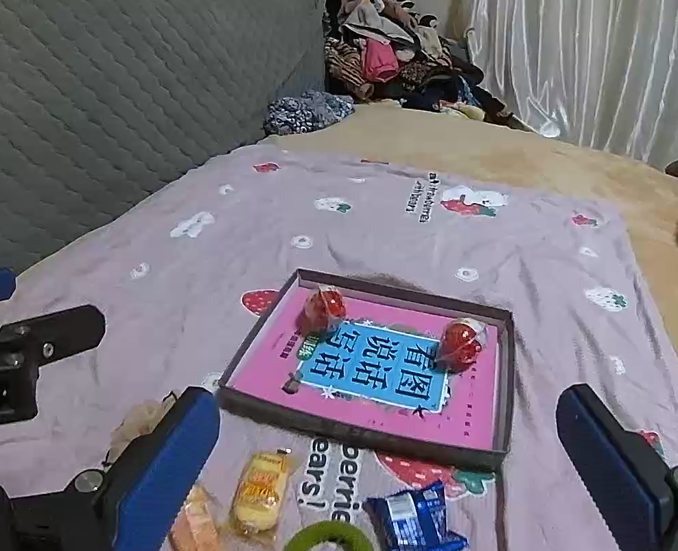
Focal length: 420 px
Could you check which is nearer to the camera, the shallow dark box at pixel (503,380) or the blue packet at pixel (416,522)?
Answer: The blue packet.
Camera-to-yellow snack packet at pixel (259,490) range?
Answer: About 32.6 cm.
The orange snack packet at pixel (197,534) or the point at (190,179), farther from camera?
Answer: The point at (190,179).
